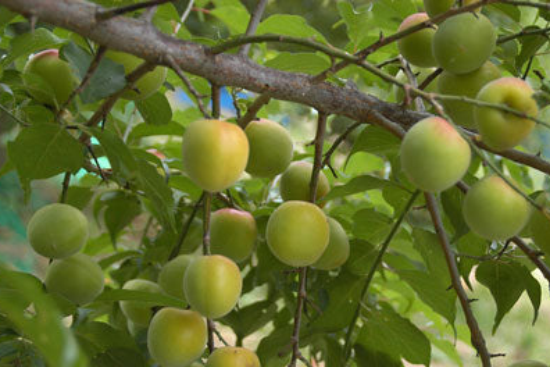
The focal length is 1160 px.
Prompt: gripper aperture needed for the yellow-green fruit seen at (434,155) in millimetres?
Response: Somewhere near 39 millimeters.

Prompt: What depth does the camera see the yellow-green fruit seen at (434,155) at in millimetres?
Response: Around 616 millimeters.

